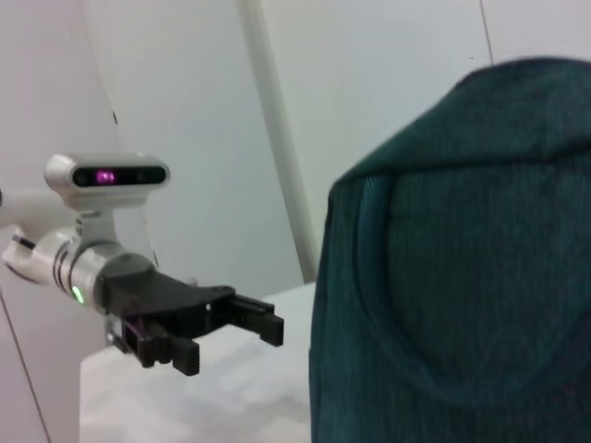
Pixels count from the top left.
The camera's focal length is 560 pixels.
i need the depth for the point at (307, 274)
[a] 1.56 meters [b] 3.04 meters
a
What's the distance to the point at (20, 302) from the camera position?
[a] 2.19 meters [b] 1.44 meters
b
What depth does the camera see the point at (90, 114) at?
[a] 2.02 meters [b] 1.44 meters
b
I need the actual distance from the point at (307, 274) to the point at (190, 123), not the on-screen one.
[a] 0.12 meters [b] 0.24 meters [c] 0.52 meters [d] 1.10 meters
c
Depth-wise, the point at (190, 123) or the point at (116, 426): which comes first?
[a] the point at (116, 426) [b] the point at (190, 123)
a
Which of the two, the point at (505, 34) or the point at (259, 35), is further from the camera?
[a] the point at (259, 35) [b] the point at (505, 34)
a
